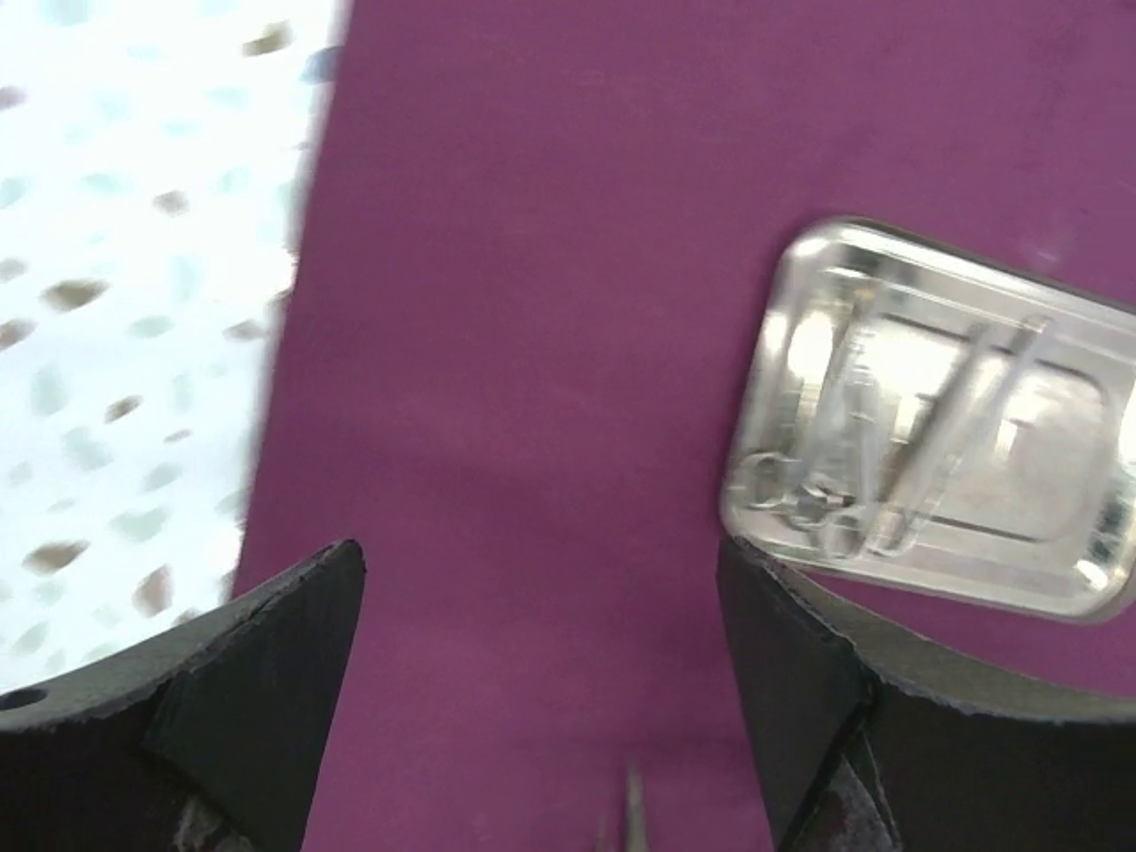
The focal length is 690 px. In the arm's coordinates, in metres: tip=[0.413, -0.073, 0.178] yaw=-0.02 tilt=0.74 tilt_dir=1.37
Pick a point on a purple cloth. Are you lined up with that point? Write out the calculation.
Purple cloth: at (565, 187)
Where the gripper would land if lowered straight down: (496, 446)
Error right in the image ~ 0.029 m
Error up in the image ~ 0.112 m
Image right, in the arm's axes = (cos(yaw), sin(yaw)) = (cos(-0.02), sin(-0.02)) = (1.000, -0.020)
Image up, in the arm's axes = (-sin(yaw), cos(yaw)) = (0.020, 1.000)
Move = error right * image right + error up * image up = 0.029 * (1.000, -0.020) + 0.112 * (0.020, 1.000) = (0.031, 0.111) m
New position = tip + move = (0.413, -0.073) + (0.031, 0.111) = (0.444, 0.038) m
Length of the move = sqrt(0.031**2 + 0.111**2) = 0.115 m
Lined up (within 0.02 m)? 0.115 >= 0.02, so no
